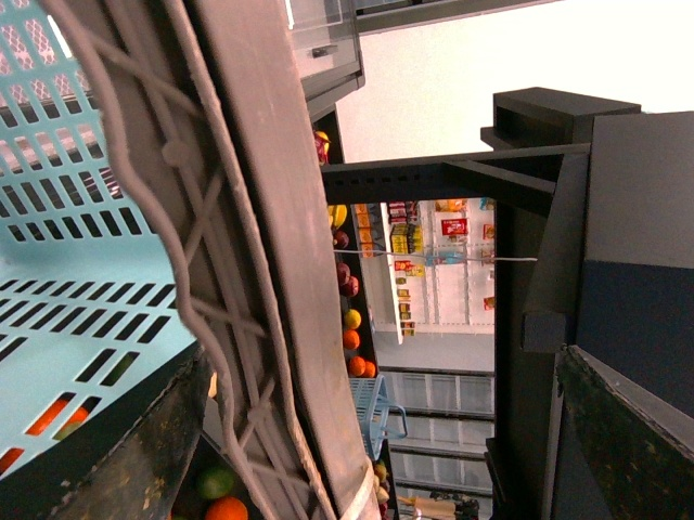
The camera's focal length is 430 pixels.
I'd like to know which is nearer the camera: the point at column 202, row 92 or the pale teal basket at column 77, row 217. point at column 202, row 92
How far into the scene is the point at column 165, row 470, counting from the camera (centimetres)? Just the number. 7.9
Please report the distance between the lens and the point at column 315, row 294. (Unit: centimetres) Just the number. 7.7
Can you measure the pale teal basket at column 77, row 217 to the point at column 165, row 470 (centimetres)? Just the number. 27.2
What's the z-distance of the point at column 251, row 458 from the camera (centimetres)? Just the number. 7.8
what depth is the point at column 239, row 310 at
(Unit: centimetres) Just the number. 7.0
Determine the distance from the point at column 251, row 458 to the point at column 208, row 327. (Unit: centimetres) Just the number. 2.7
